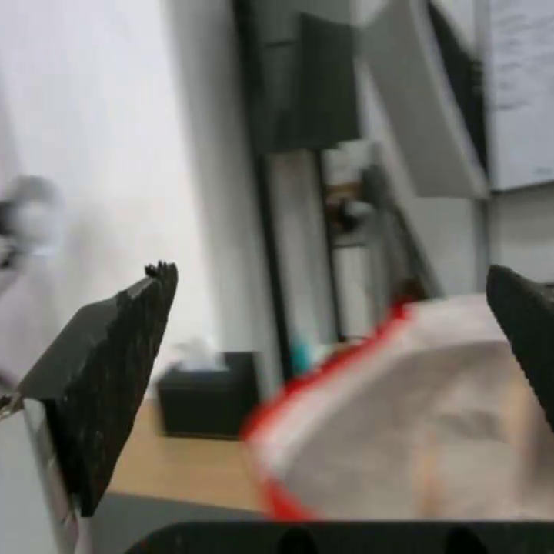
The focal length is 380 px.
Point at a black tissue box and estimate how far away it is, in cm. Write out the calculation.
Position in the image: (207, 405)
Opposite edges: (160, 403), (257, 392)
Size in pixels = √((257 - 160)² + (403 - 392)²) = 98 px
Real size ≈ 20.2 cm
Distance = focal length × real size / size in pixels = 380 × 20.2 / 98 = 78.3 cm
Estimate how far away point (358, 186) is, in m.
2.10
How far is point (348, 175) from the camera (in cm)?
211.2
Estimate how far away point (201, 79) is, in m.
0.82
